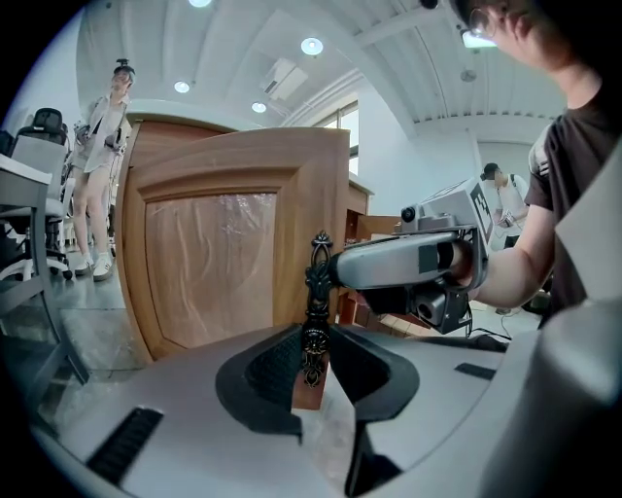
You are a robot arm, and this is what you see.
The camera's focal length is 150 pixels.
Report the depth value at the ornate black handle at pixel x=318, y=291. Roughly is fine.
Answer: 94mm.
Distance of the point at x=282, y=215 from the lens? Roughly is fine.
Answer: 96mm.
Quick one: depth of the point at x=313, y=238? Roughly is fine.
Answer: 96mm.
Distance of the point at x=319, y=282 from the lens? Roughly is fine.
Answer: 94mm.
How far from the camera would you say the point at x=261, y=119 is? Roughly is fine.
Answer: 4904mm.
